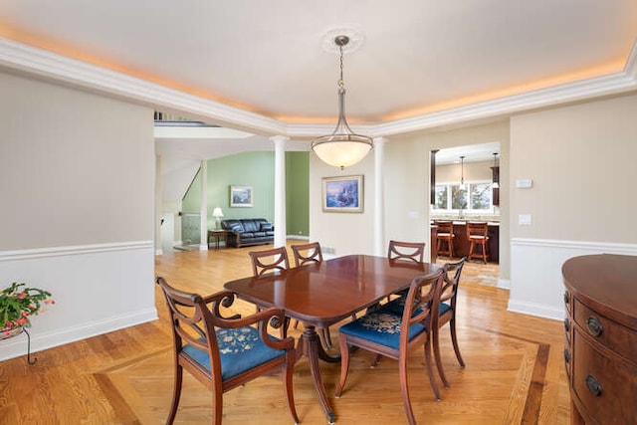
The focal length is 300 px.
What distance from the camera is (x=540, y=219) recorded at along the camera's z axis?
3.37m

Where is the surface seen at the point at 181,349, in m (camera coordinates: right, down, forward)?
(-0.75, 0.75, 1.66)

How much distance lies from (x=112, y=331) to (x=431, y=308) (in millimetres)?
2908

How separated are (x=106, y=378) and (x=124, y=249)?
1.26 metres

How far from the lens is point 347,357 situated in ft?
6.33

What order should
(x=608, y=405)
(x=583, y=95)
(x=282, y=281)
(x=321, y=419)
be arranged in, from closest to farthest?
(x=608, y=405) → (x=321, y=419) → (x=282, y=281) → (x=583, y=95)

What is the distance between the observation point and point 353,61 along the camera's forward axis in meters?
2.69

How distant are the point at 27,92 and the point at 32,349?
6.93 ft

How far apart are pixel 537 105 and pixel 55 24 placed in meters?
4.30

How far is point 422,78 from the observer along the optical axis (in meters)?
3.04

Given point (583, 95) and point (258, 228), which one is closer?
point (583, 95)

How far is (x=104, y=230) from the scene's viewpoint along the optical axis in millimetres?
2887

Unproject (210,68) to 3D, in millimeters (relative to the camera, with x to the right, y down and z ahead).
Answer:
(-997, -1333, 2807)

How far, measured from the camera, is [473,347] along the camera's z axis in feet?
8.54

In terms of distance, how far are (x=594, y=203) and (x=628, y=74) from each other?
1.20 m

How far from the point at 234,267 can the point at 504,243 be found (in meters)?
4.61

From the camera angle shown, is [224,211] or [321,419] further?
[224,211]

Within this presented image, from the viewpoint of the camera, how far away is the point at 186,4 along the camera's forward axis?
192cm

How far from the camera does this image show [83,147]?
9.02ft

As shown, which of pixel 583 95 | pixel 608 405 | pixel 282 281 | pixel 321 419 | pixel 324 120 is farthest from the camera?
pixel 324 120

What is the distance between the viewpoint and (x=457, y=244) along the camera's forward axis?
6488mm

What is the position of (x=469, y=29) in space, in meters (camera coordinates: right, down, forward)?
(1.09, -1.32, 2.19)

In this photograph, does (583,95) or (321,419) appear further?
(583,95)
